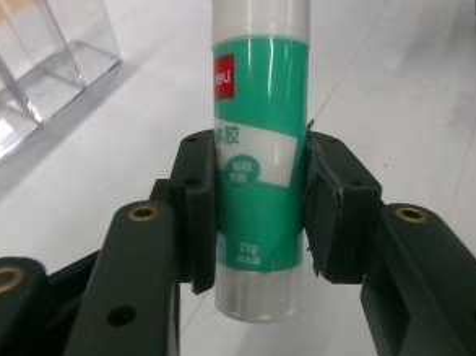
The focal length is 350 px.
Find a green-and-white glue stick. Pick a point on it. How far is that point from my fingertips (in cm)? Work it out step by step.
Where the fingertips would meet: at (249, 180), depth ~ 10.8 cm
Green-and-white glue stick: at (260, 33), depth ~ 8.5 cm
Ahead = object depth - fingertip depth = 8.5 - 10.8 = -2.3 cm
Right of the fingertips ~ 0.2 cm
Down from the fingertips ~ -3.4 cm
Total distance = sqrt(ahead**2 + right**2 + down**2) = sqrt((-2.3)**2 + 0.2**2 + (-3.4)**2) = 4.1 cm
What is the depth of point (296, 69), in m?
0.088
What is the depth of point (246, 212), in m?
0.090
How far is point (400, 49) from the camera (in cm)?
27.2
